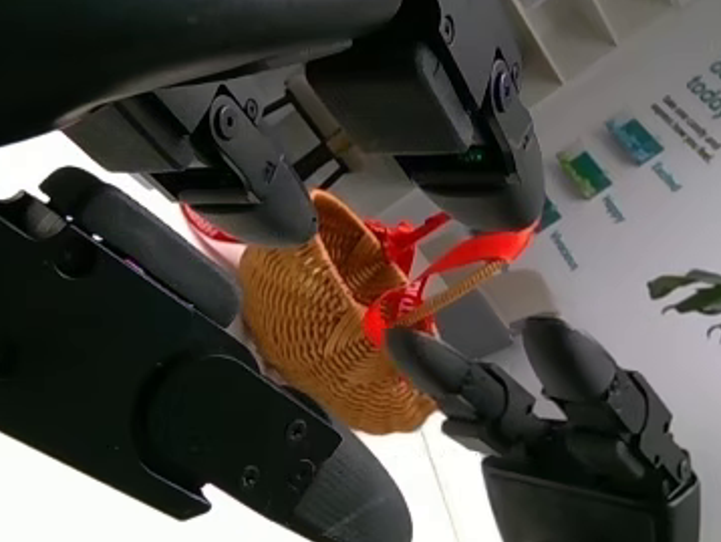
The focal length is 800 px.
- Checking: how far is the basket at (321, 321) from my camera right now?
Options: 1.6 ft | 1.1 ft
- 1.6 ft
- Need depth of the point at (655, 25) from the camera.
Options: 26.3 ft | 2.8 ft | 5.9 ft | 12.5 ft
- 12.5 ft
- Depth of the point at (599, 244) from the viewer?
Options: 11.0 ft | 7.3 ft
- 11.0 ft
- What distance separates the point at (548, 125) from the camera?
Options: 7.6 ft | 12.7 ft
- 12.7 ft
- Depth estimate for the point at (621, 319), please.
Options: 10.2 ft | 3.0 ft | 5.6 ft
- 10.2 ft
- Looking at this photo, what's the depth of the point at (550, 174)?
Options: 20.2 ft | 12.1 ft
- 12.1 ft
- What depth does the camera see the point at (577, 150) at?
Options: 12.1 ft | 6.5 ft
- 12.1 ft
